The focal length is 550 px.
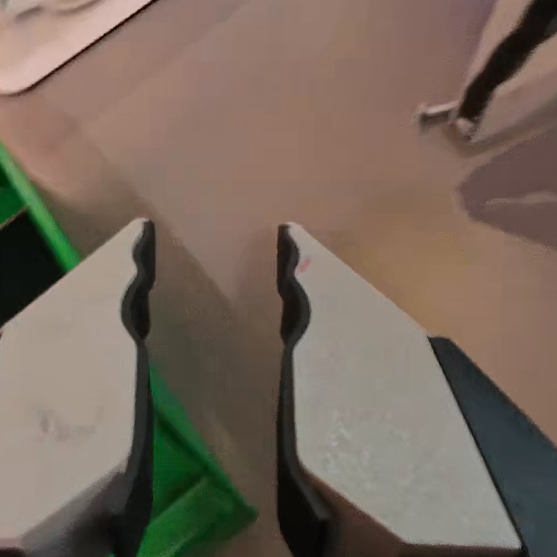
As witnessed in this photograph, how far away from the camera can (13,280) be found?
0.25 metres

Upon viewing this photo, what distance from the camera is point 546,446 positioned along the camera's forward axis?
79 mm

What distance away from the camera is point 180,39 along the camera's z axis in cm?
38.7

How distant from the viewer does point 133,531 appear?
75 mm

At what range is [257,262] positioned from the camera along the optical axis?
28.2 centimetres
